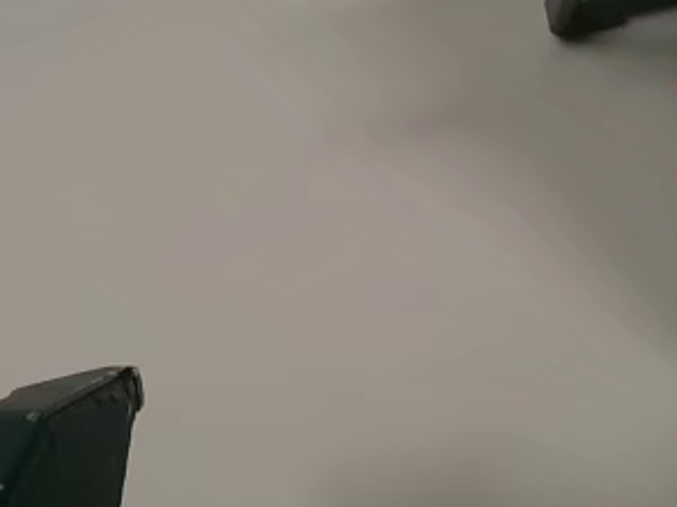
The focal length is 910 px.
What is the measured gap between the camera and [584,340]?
169 mm

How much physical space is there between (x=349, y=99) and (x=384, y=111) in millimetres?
13

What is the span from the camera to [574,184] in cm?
20.5

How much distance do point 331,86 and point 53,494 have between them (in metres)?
0.20

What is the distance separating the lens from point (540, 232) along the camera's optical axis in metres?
0.20

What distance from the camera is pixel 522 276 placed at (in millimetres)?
186

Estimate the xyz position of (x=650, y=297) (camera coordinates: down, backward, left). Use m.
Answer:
(0.009, -0.174, -0.061)

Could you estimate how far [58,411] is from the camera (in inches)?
3.07

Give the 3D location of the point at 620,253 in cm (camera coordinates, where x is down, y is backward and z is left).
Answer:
(0.0, -18.5, -5.8)

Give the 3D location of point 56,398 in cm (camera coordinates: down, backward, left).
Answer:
(1.3, -8.2, 2.6)

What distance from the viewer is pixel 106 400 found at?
0.299 feet

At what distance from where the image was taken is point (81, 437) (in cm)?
8.3

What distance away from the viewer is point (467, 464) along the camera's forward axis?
154mm

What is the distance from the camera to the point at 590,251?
18.8cm
